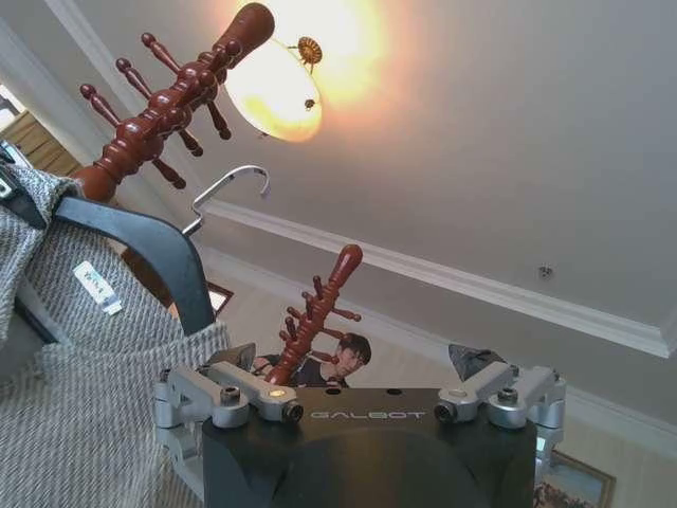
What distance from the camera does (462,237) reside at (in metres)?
2.697

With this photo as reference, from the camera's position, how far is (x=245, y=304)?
188.59 inches

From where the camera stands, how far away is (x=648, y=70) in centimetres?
141.8

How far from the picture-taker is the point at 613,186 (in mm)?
1831

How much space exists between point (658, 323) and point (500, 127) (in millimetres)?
1557

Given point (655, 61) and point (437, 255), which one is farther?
point (437, 255)

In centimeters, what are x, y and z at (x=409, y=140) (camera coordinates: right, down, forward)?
(41.3, -63.7, 225.2)

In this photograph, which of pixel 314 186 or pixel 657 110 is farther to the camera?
pixel 314 186

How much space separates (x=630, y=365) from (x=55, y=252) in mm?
3213

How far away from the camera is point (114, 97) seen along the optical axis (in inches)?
131.67

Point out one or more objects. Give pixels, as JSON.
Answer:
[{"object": "jacket", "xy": [86, 414]}]

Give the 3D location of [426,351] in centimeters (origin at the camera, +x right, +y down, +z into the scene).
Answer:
(86.2, 87.8, 384.4)

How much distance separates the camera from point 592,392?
3.158m

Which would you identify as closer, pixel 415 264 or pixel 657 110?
pixel 657 110

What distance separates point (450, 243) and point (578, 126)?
1.227 meters

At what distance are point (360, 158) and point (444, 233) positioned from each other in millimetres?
751

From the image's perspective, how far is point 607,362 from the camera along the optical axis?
274.1 centimetres

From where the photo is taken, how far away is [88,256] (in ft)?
1.189
